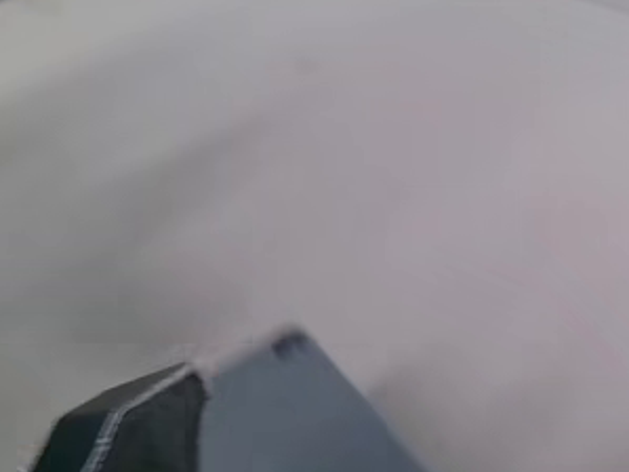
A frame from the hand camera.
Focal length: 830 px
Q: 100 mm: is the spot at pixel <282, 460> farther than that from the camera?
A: Yes.
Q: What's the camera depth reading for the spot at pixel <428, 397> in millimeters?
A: Around 202 mm.
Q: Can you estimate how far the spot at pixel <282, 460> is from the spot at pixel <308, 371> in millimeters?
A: Around 23 mm.
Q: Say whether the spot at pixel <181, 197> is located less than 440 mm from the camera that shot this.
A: Yes.
